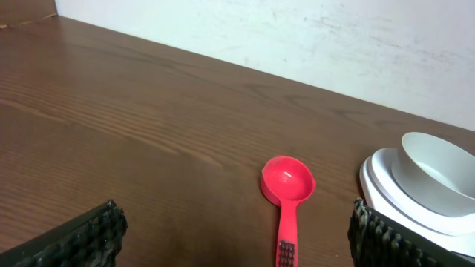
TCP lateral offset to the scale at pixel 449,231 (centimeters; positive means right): +25.0
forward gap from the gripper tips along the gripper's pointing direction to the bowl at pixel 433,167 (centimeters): 22.1
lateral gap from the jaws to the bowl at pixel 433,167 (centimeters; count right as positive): +28.3
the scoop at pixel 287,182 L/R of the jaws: right
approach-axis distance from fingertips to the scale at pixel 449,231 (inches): 5.3
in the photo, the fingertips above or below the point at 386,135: below
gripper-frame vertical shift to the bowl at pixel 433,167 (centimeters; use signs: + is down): +12.5
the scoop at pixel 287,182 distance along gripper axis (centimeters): 18.0
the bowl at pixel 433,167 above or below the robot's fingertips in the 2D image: above
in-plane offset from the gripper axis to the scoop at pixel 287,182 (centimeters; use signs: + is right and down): (+6.2, +11.9)
